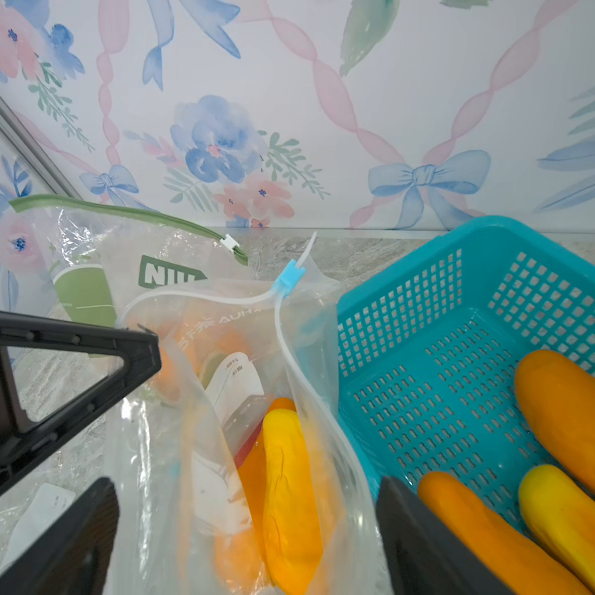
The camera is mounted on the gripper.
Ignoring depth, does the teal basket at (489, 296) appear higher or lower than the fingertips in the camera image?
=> higher
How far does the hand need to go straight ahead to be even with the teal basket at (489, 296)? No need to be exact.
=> about 30 centimeters
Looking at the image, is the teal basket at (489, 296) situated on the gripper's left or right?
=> right
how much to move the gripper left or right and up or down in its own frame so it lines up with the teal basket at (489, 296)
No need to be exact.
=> right 28 centimeters, then down 9 centimeters
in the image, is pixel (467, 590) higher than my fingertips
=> no
